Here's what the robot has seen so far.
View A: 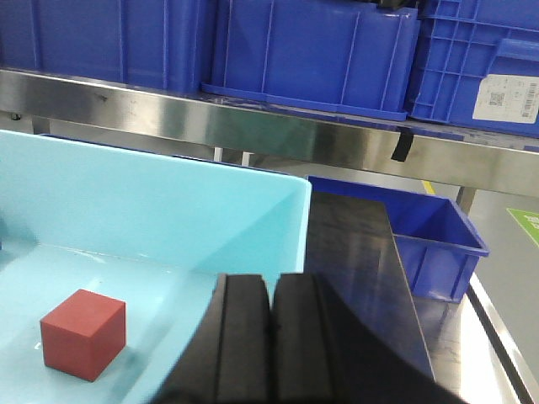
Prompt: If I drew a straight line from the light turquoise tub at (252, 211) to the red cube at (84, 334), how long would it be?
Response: 15.1 cm

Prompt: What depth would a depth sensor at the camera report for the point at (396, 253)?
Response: 46.1 cm

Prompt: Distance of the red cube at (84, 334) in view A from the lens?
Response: 23.5 cm

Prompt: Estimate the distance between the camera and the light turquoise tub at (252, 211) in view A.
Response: 33.9 cm

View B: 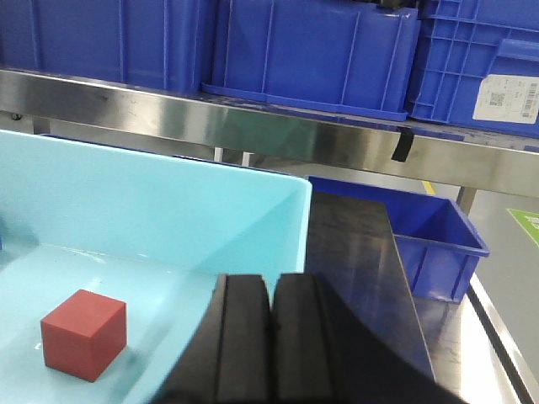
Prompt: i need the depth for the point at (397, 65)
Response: 70.8 cm

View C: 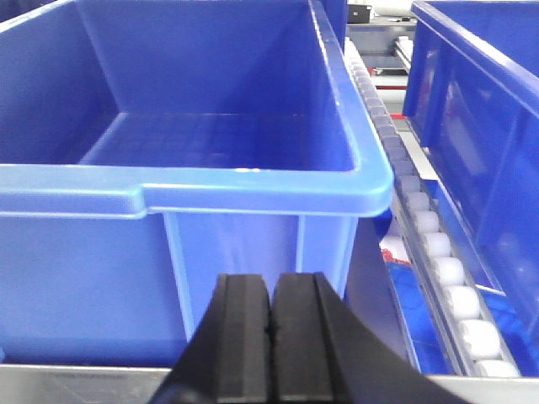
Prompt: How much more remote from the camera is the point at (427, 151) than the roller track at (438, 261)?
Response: 16.3 cm

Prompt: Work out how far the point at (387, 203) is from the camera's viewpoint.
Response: 19.4 cm

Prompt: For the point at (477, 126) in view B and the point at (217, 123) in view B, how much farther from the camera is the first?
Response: 16.9 cm

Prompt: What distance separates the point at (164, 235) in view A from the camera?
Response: 35.2 cm

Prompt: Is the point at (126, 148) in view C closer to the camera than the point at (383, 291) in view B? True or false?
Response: false

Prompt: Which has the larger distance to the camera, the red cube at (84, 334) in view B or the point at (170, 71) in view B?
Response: the point at (170, 71) in view B

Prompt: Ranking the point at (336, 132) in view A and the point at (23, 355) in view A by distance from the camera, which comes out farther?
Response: the point at (336, 132) in view A

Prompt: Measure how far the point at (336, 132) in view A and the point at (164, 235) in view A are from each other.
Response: 28.4 cm

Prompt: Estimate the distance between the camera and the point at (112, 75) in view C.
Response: 63.2 cm

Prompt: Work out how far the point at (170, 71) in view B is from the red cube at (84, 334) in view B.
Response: 46.2 cm

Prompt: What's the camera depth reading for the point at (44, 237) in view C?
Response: 22.1 cm

